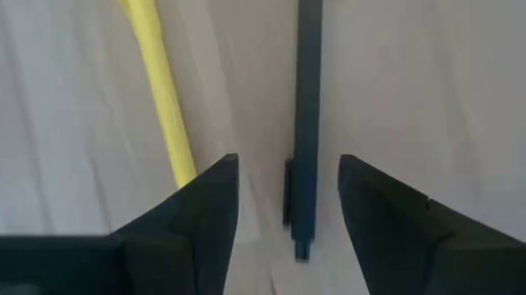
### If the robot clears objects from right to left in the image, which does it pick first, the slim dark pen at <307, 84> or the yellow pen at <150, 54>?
the slim dark pen

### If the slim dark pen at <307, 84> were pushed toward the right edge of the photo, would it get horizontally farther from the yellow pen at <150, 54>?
yes

